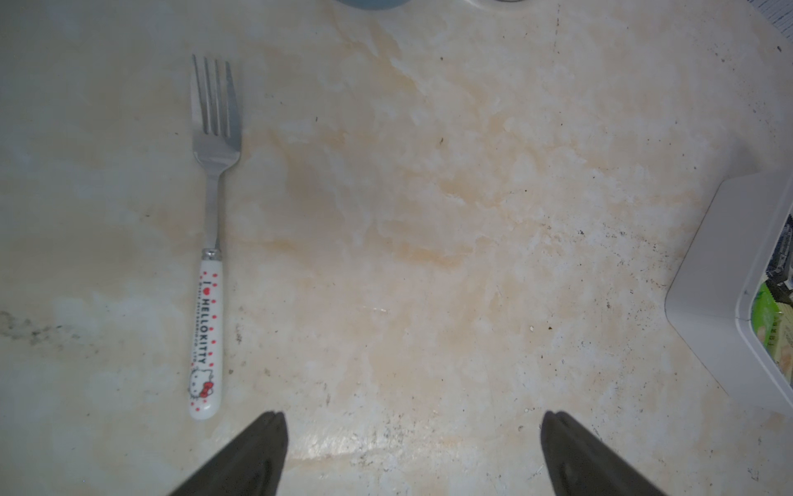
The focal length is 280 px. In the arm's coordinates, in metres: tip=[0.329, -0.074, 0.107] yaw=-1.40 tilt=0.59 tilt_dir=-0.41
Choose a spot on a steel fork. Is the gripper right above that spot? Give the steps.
Steel fork: at (210, 257)
Going straight down, the gripper lands at: (350, 336)
Error right in the image ~ -0.081 m
Error up in the image ~ 0.050 m
Image right, in the arm's axes = (cos(yaw), sin(yaw)) = (cos(-1.40), sin(-1.40)) = (0.170, -0.985)
Image up, in the arm's axes = (-sin(yaw), cos(yaw)) = (0.985, 0.170)
Move = error right * image right + error up * image up = -0.081 * (0.170, -0.985) + 0.050 * (0.985, 0.170) = (0.035, 0.088) m
Target = tip + move = (0.329, -0.074) + (0.035, 0.088) = (0.364, 0.014) m
Distance to move = sqrt(0.035**2 + 0.088**2) = 0.095 m
Lined up (within 0.02 m)? 0.095 >= 0.02, so no
